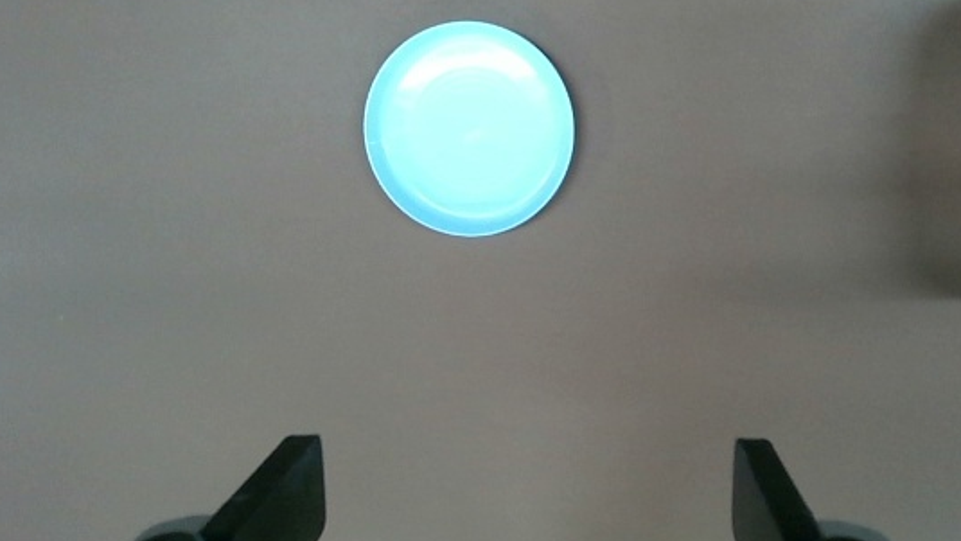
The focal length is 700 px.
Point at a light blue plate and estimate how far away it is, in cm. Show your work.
Position in the image: (467, 124)
Edges: (469, 22), (469, 236)
Size in pixels = 236 - 22 = 214 px
Real size ≈ 18.5 cm
Distance from the camera = focal length * real size / size in pixels = 700 * 18.5 / 214 = 60.5 cm
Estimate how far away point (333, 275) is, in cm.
65.2
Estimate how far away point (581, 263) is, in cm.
63.1
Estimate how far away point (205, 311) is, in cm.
66.9
